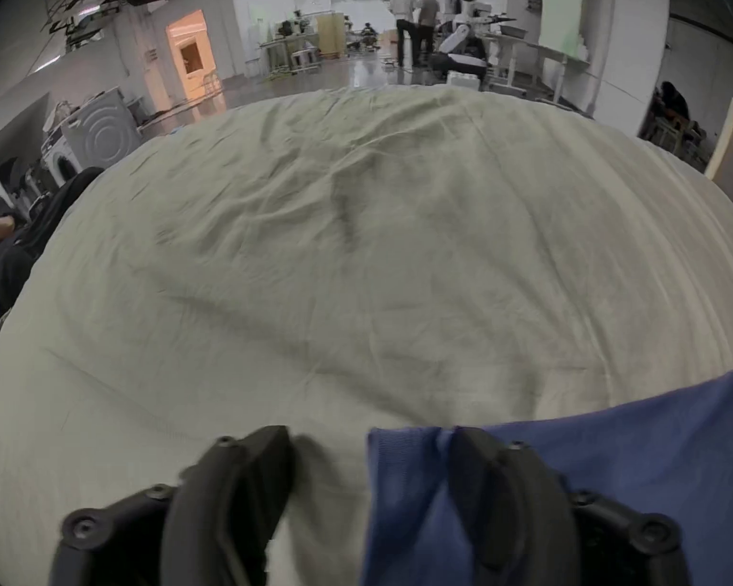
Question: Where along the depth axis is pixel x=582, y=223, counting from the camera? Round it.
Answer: 17 cm

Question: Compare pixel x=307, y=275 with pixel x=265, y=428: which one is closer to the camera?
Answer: Pixel x=265, y=428

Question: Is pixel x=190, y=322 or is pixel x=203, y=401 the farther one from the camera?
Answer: Pixel x=190, y=322

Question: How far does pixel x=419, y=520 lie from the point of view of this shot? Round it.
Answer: 8 cm

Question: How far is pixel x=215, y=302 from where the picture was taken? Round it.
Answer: 15 cm

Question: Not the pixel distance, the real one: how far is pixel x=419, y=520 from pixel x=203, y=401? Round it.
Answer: 11 cm

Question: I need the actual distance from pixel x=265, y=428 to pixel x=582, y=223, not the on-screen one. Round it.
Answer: 25 cm

